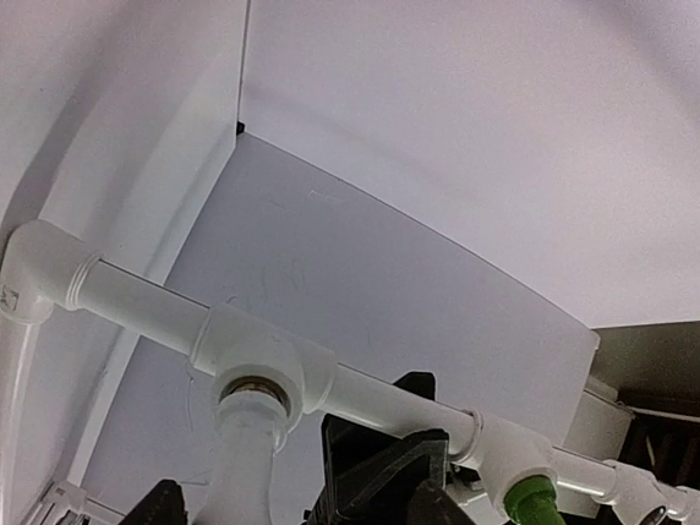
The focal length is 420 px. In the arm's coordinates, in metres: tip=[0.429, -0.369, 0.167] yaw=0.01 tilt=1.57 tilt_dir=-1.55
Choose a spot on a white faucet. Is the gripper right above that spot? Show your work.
White faucet: pixel (241, 470)
Where the gripper would land: left of the picture
Error right in the picture ≈ -0.015 m (measured parallel to the ground, though from here the point appears right of the landing spot)
Error up in the picture ≈ -0.016 m
Picture right, in the arm's axes = (cos(yaw), sin(yaw)) = (cos(0.01), sin(0.01)) = (1.000, 0.010)
Picture up, in the arm's axes = (-sin(yaw), cos(yaw)) = (-0.010, 1.000)
Move = error right · picture right + error up · picture up = -0.015 · (1.000, 0.010) + (-0.016) · (-0.010, 1.000) = (-0.015, -0.016) m
New position = tip + move = (0.429, -0.369) + (-0.015, -0.016) = (0.414, -0.385) m
Length of the move = √((-0.015)² + (-0.016)²) = 0.022 m
Lined up (within 0.02 m)? 0.022 ≥ 0.02, so no
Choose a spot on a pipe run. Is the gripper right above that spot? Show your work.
Pipe run: pixel (147, 302)
Where the gripper would land: left of the picture
Error right in the picture ≈ -0.027 m (measured parallel to the ground, though from here the point appears right of the landing spot)
Error up in the picture ≈ -0.097 m
Picture right, in the arm's axes = (cos(yaw), sin(yaw)) = (cos(0.01), sin(0.01)) = (1.000, 0.010)
Picture up, in the arm's axes = (-sin(yaw), cos(yaw)) = (-0.010, 1.000)
Move = error right · picture right + error up · picture up = -0.027 · (1.000, 0.010) + (-0.097) · (-0.010, 1.000) = (-0.026, -0.097) m
New position = tip + move = (0.429, -0.369) + (-0.026, -0.097) = (0.403, -0.466) m
Length of the move = √((-0.026)² + (-0.097)²) = 0.100 m
Lined up (within 0.02 m)? 0.100 ≥ 0.02, so no
